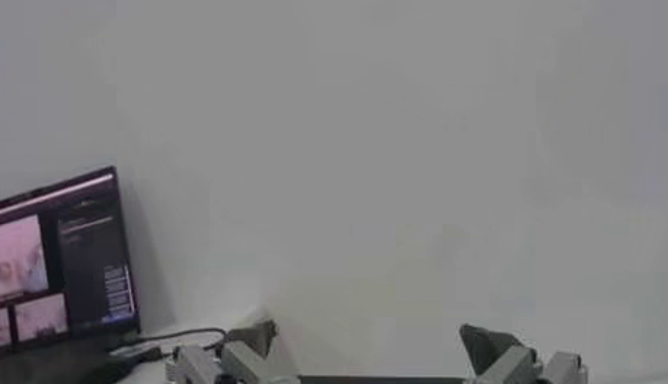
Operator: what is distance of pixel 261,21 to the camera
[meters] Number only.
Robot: 0.711
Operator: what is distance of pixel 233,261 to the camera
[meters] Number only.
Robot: 0.714
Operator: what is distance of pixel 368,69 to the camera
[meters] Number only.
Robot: 0.670
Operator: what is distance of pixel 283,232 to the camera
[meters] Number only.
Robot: 0.695
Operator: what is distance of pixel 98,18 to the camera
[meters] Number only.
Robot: 0.783
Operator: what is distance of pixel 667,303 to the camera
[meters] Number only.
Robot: 0.566
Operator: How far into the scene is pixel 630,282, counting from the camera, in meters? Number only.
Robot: 0.577
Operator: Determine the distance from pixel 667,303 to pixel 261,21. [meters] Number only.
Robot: 0.657
